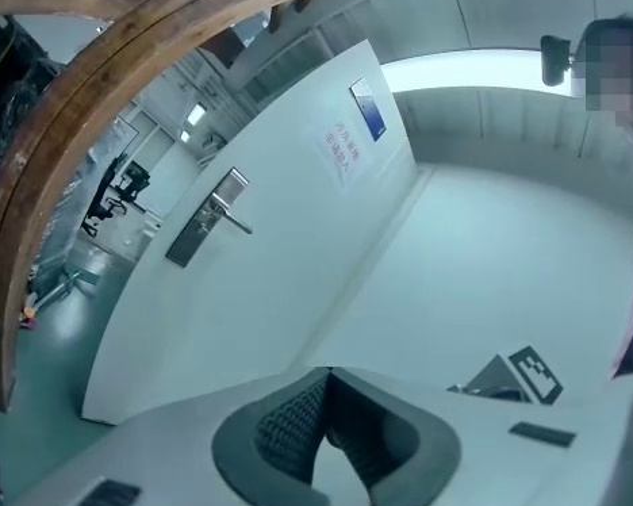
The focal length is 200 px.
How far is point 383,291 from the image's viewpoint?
1048 mm

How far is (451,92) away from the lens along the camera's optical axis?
109.8 cm

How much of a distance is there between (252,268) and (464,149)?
1652mm

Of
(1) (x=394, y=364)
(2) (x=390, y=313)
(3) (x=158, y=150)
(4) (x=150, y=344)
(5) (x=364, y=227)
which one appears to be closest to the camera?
(4) (x=150, y=344)

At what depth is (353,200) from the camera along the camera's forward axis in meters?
0.989

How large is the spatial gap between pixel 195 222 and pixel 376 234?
96.0 cm

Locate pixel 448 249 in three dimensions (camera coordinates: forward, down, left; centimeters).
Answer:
(97.7, -2.5, -70.5)

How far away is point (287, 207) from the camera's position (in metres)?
0.777

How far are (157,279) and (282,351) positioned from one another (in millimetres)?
698

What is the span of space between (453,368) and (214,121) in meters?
4.443

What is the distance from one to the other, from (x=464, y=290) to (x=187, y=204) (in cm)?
118.0

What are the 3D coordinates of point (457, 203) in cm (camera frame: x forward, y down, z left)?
(106.9, -30.9, -84.8)

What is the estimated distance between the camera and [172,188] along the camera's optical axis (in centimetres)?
395.4

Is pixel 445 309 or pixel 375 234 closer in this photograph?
pixel 445 309

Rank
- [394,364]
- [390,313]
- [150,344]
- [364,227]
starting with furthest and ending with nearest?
1. [364,227]
2. [390,313]
3. [394,364]
4. [150,344]

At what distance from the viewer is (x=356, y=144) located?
88.6 cm

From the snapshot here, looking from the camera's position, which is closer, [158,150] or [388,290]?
[388,290]

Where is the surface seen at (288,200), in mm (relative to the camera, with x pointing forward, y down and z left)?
(769, -200, 106)

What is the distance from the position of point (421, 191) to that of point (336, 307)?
941 millimetres

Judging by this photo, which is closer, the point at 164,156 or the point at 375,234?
the point at 375,234

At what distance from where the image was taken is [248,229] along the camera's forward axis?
0.643 metres

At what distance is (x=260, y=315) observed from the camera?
84.8cm

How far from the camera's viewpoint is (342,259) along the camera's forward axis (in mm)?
1072
